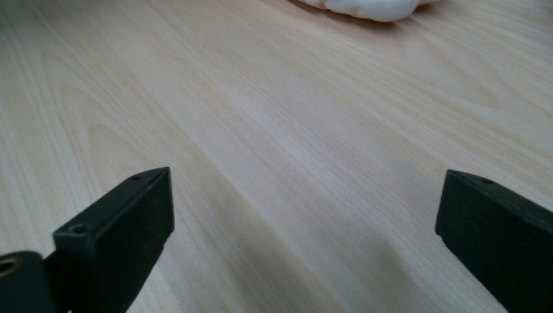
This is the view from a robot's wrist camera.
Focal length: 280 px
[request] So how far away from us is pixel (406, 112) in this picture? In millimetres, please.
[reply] The depth is 151 mm.
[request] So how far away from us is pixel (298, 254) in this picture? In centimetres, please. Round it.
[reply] Roughly 12 cm from the viewpoint.
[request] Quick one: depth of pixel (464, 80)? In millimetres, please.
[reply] It's roughly 159 mm from the lens.
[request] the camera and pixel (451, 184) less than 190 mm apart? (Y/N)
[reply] Y
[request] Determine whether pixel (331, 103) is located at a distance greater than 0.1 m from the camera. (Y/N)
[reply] Y
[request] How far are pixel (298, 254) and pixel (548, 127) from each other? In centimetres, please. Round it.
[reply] ~14 cm
